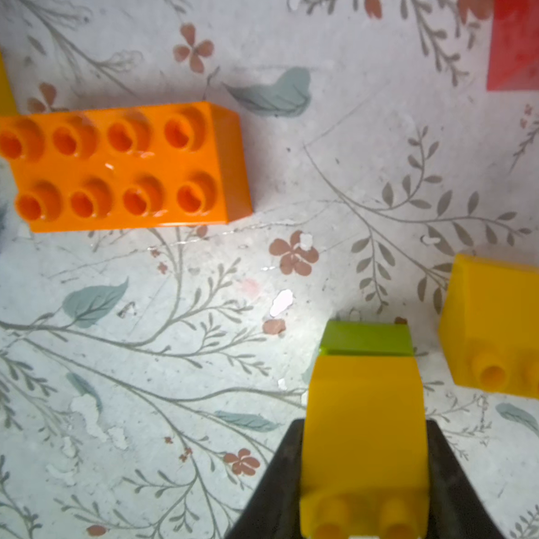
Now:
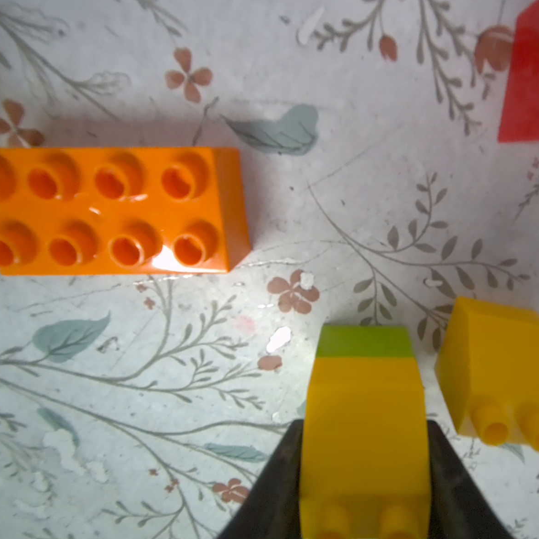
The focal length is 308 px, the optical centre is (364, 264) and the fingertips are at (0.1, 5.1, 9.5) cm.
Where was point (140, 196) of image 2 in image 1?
[148, 153]
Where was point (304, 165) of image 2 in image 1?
[299, 126]
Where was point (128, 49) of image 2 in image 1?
[141, 29]
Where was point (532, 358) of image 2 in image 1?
[533, 307]
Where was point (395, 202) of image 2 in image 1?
[388, 158]
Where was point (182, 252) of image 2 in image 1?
[183, 200]
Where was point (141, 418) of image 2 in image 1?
[157, 384]
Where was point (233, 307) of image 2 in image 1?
[238, 271]
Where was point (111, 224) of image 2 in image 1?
[123, 179]
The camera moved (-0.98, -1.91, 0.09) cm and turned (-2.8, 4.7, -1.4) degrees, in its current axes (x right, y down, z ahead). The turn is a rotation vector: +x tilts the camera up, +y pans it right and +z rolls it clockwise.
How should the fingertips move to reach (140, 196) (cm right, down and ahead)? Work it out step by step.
Match in image 1: (148, 153)
Lens distortion: small
Corrected for the turn = (148, 153) rotated by (2.8, -4.7, 1.4) degrees = (106, 122)
Shift in y = 122 - 196 = -74 px
Pixels from centre = 122 - 264 = -142 px
Depth = (focal length * move down - pixels from centre * move ahead) / shift = (308 * (-1.91) - (-142) * 0.09) / (-74) = (-588.28 - (-12.78)) / (-74) = -575.5 / (-74) = 7.8 cm
Right of the camera = (x - centre x) * depth / focal length = (140 - 364) * 7.8 / 308 = -5.7 cm
Down from the camera = (y - centre y) * depth / focal length = (196 - 264) * 7.8 / 308 = -1.7 cm
Offset = (right, down, depth) - fingertips = (-5.7, -1.7, 7.8) - (0.1, 5.1, 9.5) = (-5.8, -6.8, -1.7) cm
Between the fingers? no
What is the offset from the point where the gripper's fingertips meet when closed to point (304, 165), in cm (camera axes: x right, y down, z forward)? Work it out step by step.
Match in image 1: (299, 126)
Lens distortion: small
Corrected for the turn = (299, 126) rotated by (2.8, -4.7, 1.4) degrees = (274, 102)
Shift in y = 102 - 165 = -63 px
Pixels from centre = 102 - 264 = -162 px
Depth = (focal length * move down - pixels from centre * move ahead) / shift = (308 * (-1.91) - (-162) * 0.09) / (-63) = (-588.28 - (-14.58)) / (-63) = -573.7 / (-63) = 9.1 cm
Right of the camera: about -1.8 cm
Down from the camera: about -2.7 cm
Offset = (right, down, depth) - fingertips = (-1.8, -2.7, 9.1) - (0.1, 5.1, 9.5) = (-1.9, -7.8, -0.4) cm
Between the fingers? no
